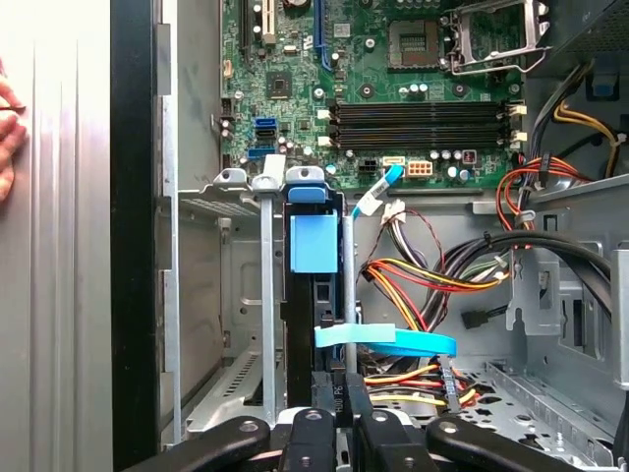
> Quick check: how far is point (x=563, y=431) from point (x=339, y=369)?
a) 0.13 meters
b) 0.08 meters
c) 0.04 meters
a
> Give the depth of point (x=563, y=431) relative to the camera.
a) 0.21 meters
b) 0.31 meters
a
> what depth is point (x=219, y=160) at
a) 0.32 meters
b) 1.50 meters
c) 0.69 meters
a
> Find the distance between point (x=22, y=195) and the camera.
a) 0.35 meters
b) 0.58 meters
a
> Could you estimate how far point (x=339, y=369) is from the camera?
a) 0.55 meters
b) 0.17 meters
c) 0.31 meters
b
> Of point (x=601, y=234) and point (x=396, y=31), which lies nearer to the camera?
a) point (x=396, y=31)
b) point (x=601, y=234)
b
